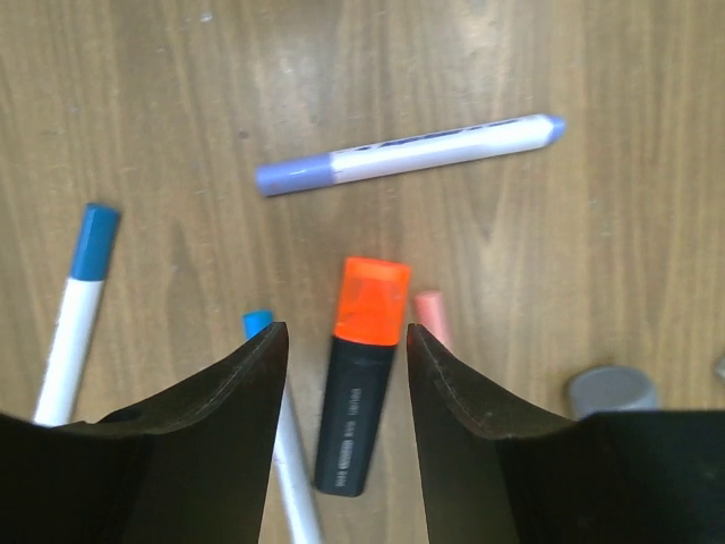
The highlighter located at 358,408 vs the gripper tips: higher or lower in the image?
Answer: In the image, the highlighter located at 358,408 appears lower than the gripper tips.
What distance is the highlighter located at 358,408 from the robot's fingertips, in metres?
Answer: It's 0.049 metres.
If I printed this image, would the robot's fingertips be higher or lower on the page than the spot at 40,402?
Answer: In the image, the robot's fingertips appear higher than the spot at 40,402.
